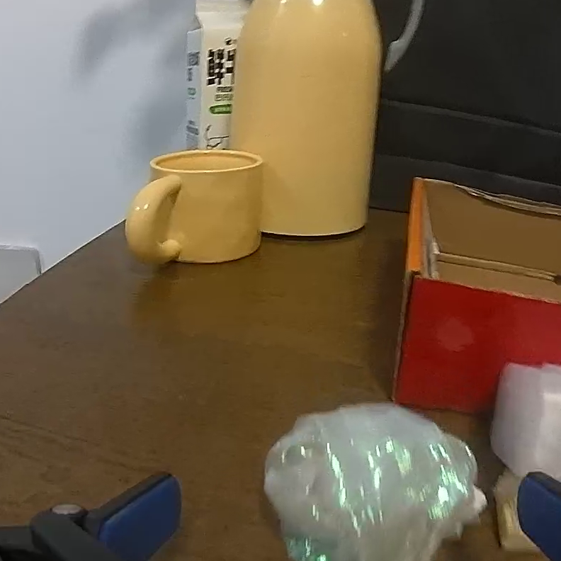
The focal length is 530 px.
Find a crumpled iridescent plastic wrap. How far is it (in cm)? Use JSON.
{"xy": [368, 497], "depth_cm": 14.3}
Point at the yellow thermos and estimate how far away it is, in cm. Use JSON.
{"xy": [308, 100], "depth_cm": 41.7}
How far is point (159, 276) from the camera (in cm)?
38.1
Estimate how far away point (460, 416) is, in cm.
26.1
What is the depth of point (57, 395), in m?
0.246
